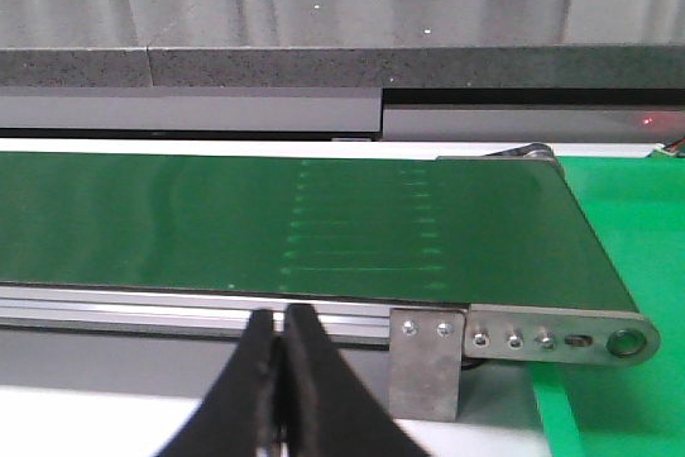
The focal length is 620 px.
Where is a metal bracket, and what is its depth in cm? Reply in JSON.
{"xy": [432, 361], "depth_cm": 30.1}
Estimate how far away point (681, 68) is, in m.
0.536
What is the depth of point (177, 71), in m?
0.597
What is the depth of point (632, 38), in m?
0.548
